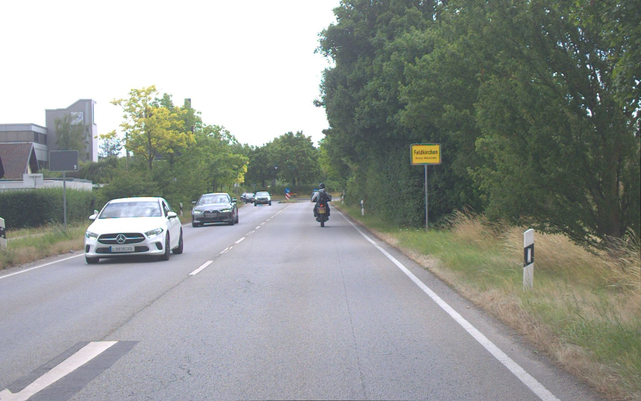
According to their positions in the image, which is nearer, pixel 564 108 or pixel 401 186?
pixel 564 108

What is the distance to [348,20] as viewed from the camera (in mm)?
44447

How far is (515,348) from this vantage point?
10761 millimetres

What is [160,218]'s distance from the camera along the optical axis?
25.7m

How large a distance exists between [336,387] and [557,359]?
249 cm

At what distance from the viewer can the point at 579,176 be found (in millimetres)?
18725

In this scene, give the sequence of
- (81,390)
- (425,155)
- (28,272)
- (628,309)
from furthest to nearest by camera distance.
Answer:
(425,155)
(28,272)
(628,309)
(81,390)

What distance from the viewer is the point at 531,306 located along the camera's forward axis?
13.0 m

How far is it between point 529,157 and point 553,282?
167 inches

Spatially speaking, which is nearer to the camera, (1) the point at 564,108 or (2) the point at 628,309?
(2) the point at 628,309

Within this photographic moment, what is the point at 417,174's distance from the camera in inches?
1564

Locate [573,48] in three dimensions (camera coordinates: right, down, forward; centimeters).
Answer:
(403, -232, 1808)

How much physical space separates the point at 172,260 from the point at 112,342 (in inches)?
534

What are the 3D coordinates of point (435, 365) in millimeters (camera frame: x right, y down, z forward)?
(1003, 1439, 9808)

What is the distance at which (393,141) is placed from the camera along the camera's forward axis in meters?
43.9

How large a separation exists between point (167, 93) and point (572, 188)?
4413cm

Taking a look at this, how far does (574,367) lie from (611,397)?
1165 millimetres

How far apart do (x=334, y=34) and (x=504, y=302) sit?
30.6 m

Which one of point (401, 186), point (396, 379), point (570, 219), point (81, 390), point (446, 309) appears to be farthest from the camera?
point (401, 186)

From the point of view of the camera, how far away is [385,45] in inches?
1737

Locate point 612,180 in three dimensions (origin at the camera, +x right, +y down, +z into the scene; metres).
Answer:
(5.09, -0.26, 19.79)

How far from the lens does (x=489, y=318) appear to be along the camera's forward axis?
521 inches

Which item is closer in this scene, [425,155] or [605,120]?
[605,120]
